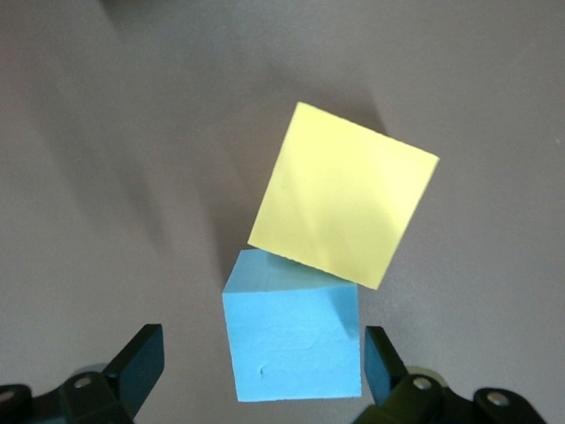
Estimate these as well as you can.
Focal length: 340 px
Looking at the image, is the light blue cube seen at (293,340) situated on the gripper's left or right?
right

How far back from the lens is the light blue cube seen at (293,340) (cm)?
15.2

